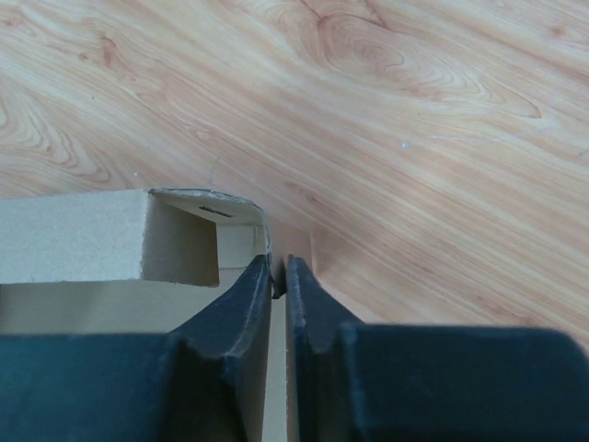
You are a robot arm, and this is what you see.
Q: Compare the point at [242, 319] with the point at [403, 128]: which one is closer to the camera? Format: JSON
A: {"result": "point at [242, 319]"}
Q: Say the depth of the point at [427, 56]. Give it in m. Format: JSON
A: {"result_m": 0.254}
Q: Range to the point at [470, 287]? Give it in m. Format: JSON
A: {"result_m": 0.238}
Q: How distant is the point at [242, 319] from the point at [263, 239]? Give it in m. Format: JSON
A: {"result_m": 0.169}
